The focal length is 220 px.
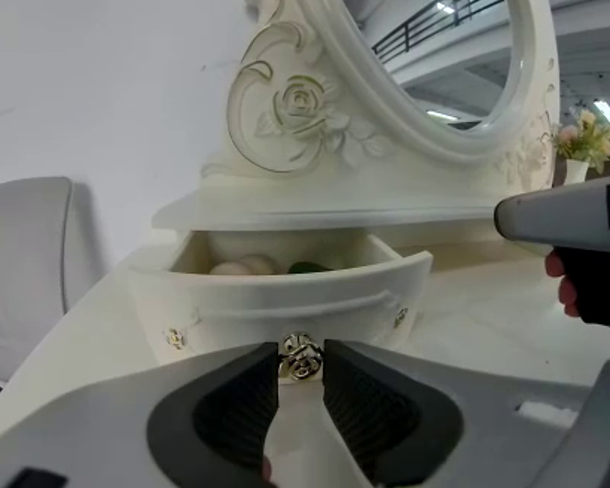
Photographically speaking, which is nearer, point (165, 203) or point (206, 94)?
point (206, 94)

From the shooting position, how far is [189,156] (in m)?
0.27

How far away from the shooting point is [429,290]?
232 millimetres

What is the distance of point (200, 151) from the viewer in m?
0.26

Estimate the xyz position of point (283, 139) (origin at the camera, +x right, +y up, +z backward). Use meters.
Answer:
(-0.025, 0.120, -0.239)

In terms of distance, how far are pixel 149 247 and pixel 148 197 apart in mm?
75

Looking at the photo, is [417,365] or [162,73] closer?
[417,365]

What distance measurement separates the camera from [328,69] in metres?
0.22

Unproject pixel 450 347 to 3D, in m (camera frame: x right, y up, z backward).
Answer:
(0.119, -0.087, -0.161)

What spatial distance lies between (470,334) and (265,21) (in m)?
0.39

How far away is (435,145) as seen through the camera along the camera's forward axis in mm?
268

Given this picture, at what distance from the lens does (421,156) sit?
28.2 cm

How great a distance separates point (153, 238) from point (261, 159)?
20.2 cm

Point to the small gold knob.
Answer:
(299, 356)

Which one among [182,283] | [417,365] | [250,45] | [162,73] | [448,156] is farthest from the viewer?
[448,156]

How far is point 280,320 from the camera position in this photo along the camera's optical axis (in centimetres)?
10.9

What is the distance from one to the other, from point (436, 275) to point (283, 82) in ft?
0.97

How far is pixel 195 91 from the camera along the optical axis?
0.24 m
